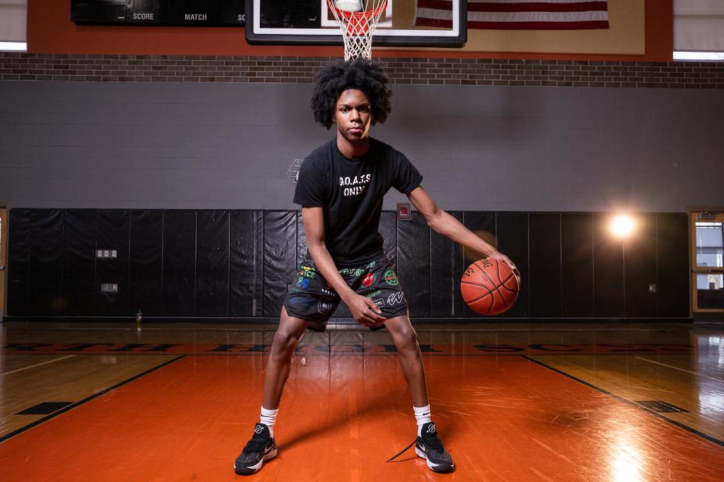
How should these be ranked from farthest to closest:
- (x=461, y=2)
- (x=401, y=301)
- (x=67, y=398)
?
(x=461, y=2), (x=67, y=398), (x=401, y=301)

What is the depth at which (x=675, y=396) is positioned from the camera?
11.5 feet

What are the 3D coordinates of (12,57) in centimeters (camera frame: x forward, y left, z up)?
(931, 622, 328)

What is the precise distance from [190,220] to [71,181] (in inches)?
88.4

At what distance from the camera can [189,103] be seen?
30.7ft

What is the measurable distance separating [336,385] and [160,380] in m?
1.41

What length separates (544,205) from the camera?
9.34 m

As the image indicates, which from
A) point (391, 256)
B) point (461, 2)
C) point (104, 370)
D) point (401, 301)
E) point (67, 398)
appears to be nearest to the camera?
point (401, 301)

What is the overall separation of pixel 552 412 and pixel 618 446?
639mm

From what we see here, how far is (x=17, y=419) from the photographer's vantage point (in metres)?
2.87

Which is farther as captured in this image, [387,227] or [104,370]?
[387,227]

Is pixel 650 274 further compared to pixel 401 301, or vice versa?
pixel 650 274

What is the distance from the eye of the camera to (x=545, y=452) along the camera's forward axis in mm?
2327

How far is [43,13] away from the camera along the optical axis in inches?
367

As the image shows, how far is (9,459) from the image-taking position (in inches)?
87.7

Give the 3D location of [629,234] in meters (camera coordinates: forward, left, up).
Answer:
(9.31, -4.88, 0.12)

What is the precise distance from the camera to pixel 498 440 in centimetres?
252

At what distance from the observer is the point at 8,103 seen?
927 centimetres

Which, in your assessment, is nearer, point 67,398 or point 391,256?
point 67,398

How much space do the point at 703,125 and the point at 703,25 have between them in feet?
6.04

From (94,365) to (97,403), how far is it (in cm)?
168

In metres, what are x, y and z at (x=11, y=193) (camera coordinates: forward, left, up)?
(9.21, 6.24, 0.84)

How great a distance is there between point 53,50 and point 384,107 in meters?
9.28
